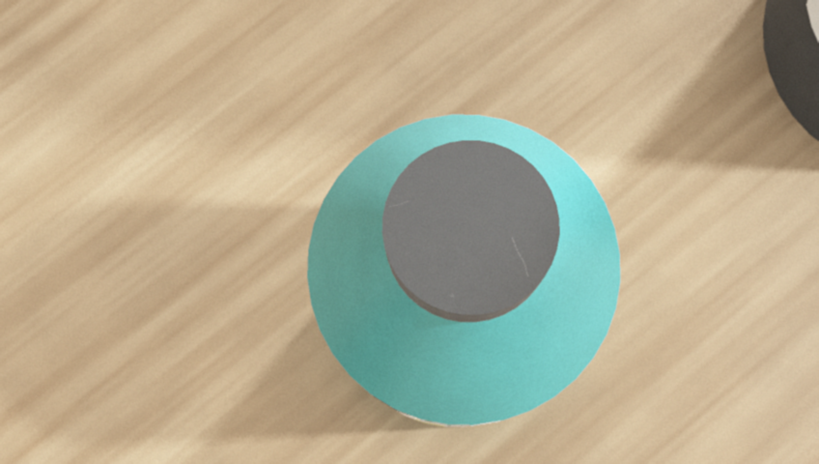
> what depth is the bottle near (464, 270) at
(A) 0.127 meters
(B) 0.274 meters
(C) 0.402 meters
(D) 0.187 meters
D
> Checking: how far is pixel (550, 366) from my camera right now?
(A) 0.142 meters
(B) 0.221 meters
B
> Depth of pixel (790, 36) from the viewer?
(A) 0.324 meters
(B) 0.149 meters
A
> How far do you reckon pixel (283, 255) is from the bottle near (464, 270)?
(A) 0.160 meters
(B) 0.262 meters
A
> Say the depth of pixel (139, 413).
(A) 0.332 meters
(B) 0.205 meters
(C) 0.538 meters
A
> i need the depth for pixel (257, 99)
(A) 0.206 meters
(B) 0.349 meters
B
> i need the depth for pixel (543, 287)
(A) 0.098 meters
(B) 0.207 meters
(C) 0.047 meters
B
